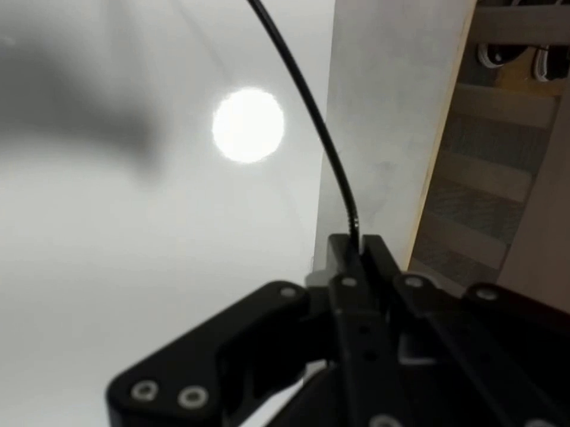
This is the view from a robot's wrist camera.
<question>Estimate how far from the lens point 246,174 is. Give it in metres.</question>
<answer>0.256 metres</answer>
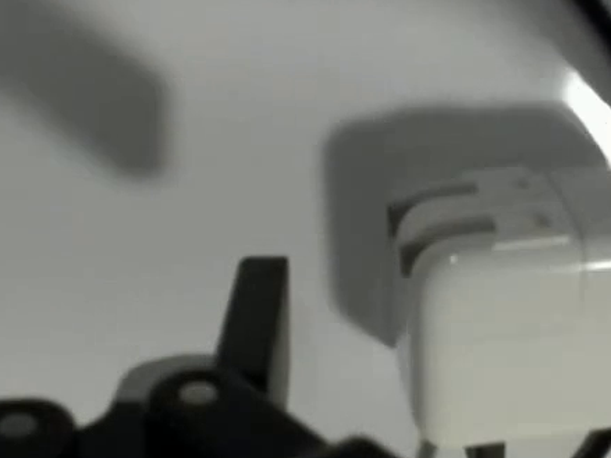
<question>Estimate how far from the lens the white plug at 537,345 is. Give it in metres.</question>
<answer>0.181 metres</answer>
